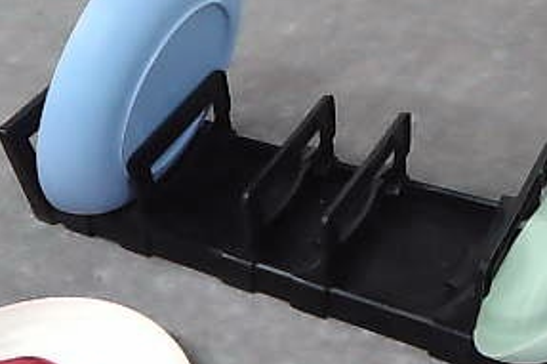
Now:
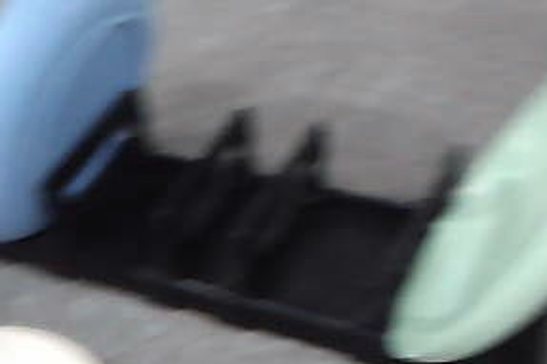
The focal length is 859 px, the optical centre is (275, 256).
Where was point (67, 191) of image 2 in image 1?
[152, 168]
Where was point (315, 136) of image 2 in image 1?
[403, 127]
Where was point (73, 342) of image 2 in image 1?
[153, 316]
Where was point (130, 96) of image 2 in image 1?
[219, 78]
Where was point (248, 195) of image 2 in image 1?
[331, 183]
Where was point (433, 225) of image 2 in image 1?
[522, 225]
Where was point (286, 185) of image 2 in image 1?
[371, 176]
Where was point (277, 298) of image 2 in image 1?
[357, 287]
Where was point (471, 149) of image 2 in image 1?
out of view
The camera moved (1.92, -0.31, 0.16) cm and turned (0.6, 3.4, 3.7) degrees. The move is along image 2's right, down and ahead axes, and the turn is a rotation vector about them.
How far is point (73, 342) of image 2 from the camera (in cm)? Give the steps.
Match in image 1: (153, 316)
Lens distortion: small
Corrected for the turn = (153, 316) rotated by (-0.6, -3.4, -3.7) degrees = (105, 335)
Shift in x = 105 - 73 = 32 px
Pixels from centre = 105 - 275 = -170 px
Depth = (focal length * move right - pixels from centre * move ahead) / shift = (859 * 1.92 - (-170) * 0.16) / 32 = (1649.28 - (-27.2)) / 32 = 1676.48 / 32 = 52.4 cm
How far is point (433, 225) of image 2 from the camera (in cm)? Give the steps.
Match in image 1: (522, 225)
Lens distortion: small
Corrected for the turn = (522, 225) rotated by (-0.6, -3.4, -3.7) degrees = (465, 220)
Shift in x = 465 - 433 = 32 px
Pixels from centre = 465 - 275 = 190 px
Depth = (focal length * move right - pixels from centre * move ahead) / shift = (859 * 1.92 - 190 * 0.16) / 32 = (1649.28 - 30.4) / 32 = 1618.88 / 32 = 50.6 cm
